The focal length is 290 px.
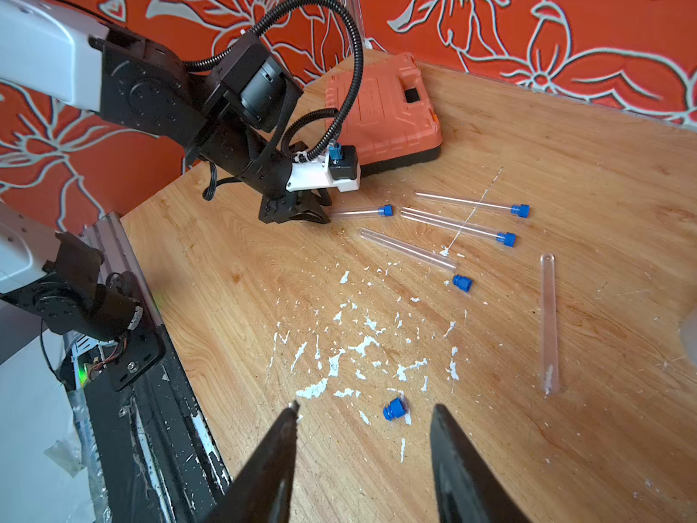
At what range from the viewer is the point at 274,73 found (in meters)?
0.297

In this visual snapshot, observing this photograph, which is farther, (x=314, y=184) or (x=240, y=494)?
(x=314, y=184)

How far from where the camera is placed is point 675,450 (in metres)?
0.232

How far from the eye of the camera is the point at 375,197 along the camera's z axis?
477 millimetres

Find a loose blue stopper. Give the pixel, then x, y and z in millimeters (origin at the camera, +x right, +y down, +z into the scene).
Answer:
[394, 410], at (47, 139, 295)

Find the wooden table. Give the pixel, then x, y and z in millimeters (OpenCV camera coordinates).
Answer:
(589, 453), at (211, 155, 246)

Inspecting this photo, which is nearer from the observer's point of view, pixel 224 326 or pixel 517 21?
pixel 224 326

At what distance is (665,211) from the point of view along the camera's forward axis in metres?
0.337

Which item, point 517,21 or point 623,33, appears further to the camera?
point 517,21

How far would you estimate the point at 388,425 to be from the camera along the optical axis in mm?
301

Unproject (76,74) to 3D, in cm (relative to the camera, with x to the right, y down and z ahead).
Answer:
(-20.7, -13.3, 23.3)

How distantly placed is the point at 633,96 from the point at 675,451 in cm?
47.7

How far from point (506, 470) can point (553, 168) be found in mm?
378

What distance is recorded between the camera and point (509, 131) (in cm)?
48.0

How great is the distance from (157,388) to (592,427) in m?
0.489

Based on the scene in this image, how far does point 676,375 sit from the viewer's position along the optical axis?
0.256 meters

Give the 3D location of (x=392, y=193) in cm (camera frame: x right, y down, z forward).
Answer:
(7.2, -10.4, 47.2)

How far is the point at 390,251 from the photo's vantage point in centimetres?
41.3

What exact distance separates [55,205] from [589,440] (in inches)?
34.96
